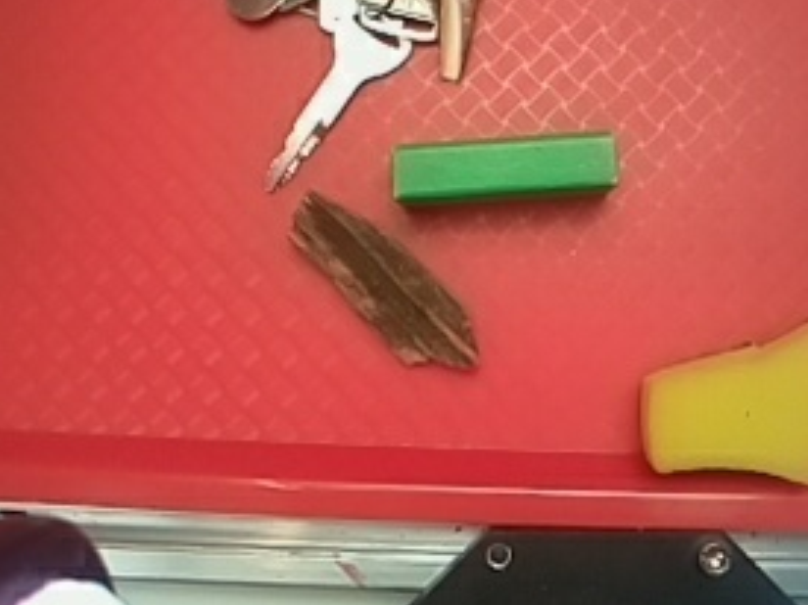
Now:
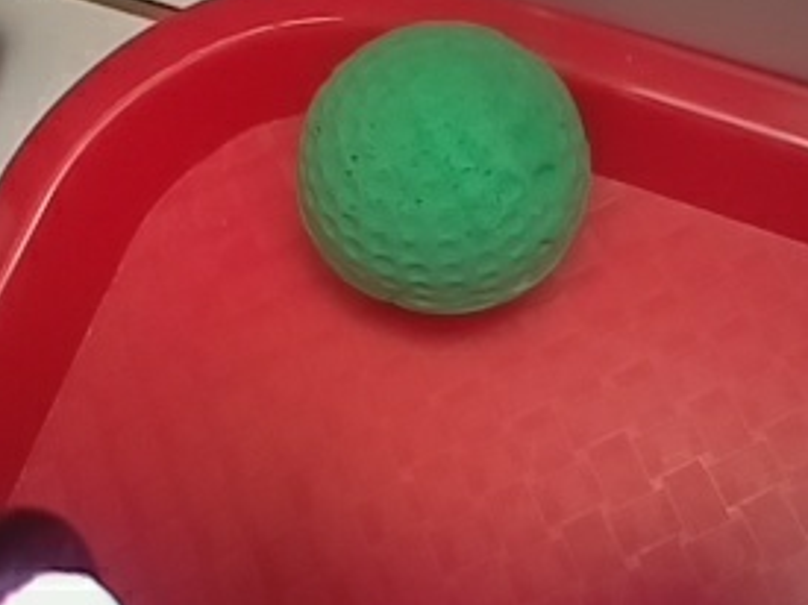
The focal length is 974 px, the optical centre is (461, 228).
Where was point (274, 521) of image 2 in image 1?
out of view
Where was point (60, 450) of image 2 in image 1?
out of view
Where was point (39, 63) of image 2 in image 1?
out of view
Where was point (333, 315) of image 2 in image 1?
out of view
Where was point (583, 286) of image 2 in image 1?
out of view
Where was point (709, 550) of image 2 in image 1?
out of view
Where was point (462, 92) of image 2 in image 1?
out of view
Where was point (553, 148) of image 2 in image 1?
out of view
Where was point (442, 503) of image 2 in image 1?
out of view
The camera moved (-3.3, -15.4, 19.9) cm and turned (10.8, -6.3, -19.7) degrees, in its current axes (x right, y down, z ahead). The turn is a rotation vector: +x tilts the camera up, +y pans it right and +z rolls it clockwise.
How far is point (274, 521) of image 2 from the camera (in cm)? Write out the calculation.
Match in image 1: out of view, so can't triangulate
Depth ≈ 14.7 cm
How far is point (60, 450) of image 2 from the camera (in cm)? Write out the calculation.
Match in image 1: out of view, so can't triangulate
Depth ≈ 15.3 cm
